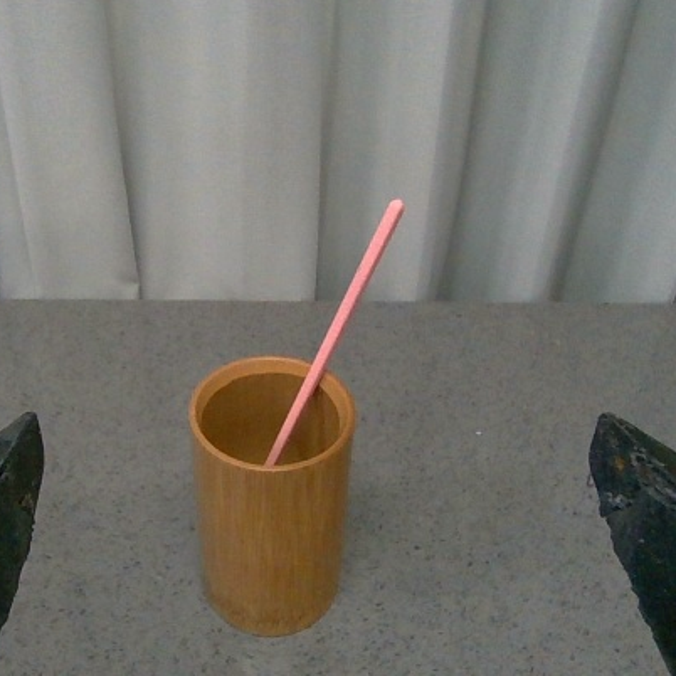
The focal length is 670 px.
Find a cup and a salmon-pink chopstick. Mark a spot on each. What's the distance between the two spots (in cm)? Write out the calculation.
Cup: pixel (271, 520), depth ≈ 30.8 cm
Salmon-pink chopstick: pixel (390, 217), depth ≈ 32.0 cm
Gap in the image plane ≈ 15.2 cm
Depth gap = 32.0 − 30.8 = 1.2 cm
Distance = √(gap in the image plane² + depth gap²) = √(15.2² + 1.2²) = 15.2 cm
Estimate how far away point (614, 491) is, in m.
0.09
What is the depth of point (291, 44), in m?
0.52
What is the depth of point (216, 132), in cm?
56.2
